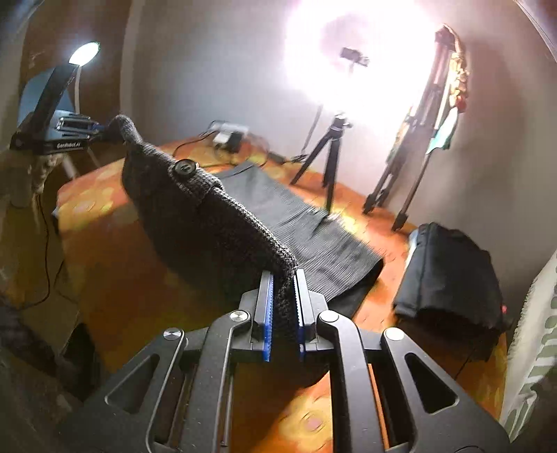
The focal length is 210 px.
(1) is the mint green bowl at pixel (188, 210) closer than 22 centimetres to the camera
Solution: I can't tell, because I don't see any mint green bowl.
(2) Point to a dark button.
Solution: (185, 167)
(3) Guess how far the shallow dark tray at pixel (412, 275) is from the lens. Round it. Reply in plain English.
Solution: I can't spot any shallow dark tray.
